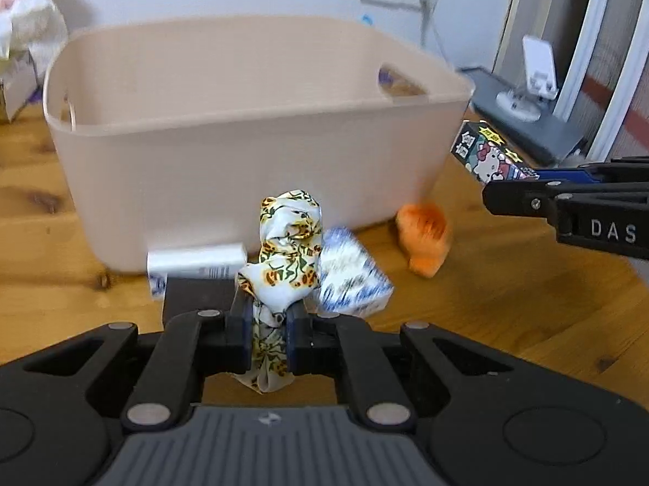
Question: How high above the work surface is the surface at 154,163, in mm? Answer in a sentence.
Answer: Its height is 97 millimeters.

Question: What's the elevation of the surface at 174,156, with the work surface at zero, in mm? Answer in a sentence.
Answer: Its height is 100 millimeters.

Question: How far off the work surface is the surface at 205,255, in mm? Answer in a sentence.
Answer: Its height is 31 millimeters.

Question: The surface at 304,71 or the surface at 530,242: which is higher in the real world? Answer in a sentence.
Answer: It's the surface at 304,71.

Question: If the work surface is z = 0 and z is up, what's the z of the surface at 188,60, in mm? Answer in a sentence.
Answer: Its height is 78 millimeters.

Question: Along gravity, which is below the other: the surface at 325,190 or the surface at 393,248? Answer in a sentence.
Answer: It's the surface at 393,248.

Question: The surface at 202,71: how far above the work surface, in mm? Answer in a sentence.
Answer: Its height is 66 millimeters.

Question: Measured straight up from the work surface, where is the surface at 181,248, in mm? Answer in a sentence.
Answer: Its height is 30 millimeters.

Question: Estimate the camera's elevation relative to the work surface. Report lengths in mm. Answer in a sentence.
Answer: It's 210 millimeters up.

